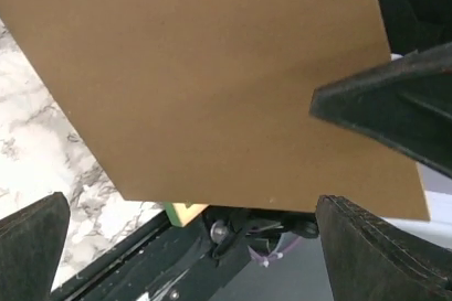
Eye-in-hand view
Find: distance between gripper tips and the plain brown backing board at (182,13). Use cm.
12.7cm
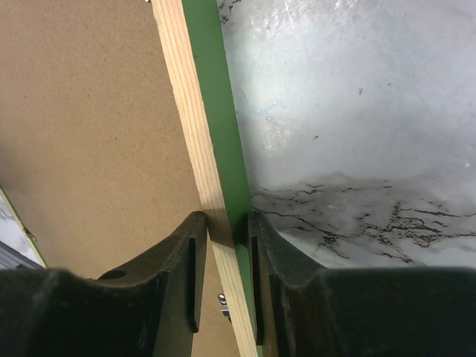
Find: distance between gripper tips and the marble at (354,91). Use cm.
8.4cm
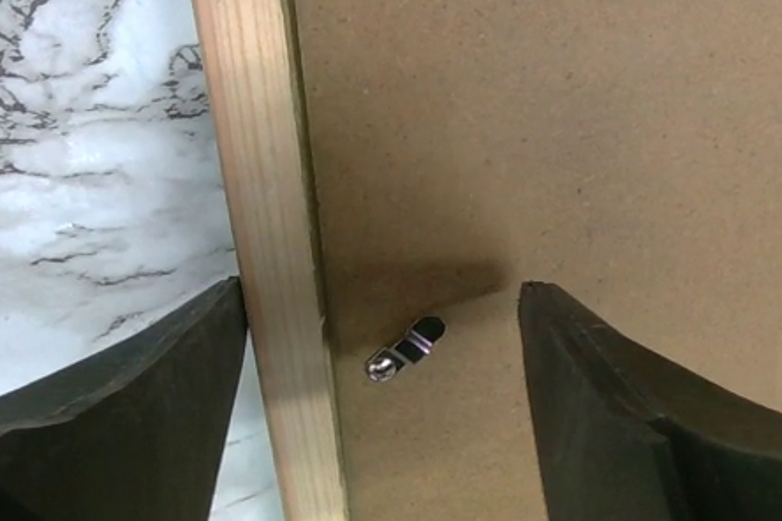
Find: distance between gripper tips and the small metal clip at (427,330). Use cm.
2.0cm
